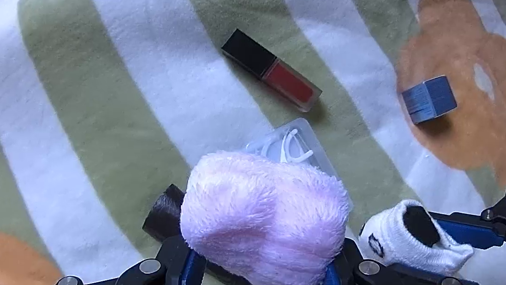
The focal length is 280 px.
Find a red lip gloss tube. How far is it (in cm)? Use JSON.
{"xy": [241, 48], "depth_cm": 20.7}
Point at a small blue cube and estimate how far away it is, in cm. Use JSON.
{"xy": [427, 100], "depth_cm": 22.9}
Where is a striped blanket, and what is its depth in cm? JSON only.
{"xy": [64, 81], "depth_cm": 18.5}
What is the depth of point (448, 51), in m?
0.268
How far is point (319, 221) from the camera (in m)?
0.075
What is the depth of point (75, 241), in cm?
17.5
